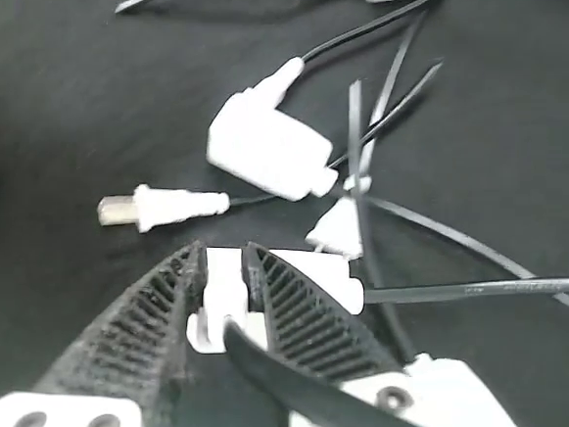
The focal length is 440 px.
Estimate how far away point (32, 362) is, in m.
0.179
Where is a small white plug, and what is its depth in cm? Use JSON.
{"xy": [152, 207], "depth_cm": 18.6}
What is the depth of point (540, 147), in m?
0.233
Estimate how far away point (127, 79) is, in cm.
21.3
